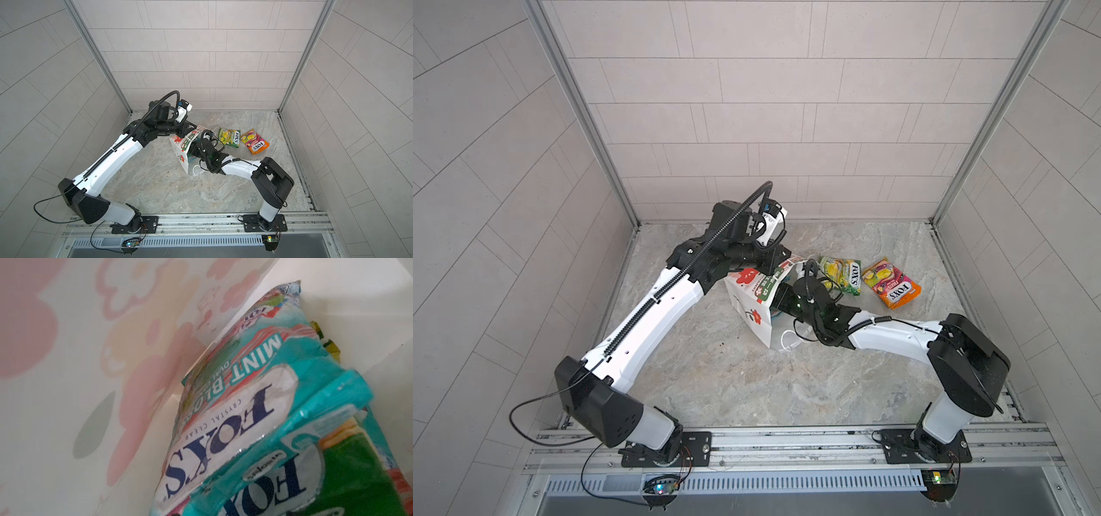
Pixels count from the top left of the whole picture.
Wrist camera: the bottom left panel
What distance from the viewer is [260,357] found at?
5.23 inches

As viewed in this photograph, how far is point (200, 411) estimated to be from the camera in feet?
0.487

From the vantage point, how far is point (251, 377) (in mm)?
130

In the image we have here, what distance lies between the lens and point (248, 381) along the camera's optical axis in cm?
13.0

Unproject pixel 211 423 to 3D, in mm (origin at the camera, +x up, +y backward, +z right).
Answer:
(-18, -135, 3)

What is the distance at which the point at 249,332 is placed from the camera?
15.7 centimetres

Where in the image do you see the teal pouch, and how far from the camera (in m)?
[229, 414], 0.128 m

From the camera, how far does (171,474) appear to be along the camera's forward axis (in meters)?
0.139

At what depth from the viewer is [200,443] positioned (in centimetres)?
13.3

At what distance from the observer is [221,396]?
0.140 metres
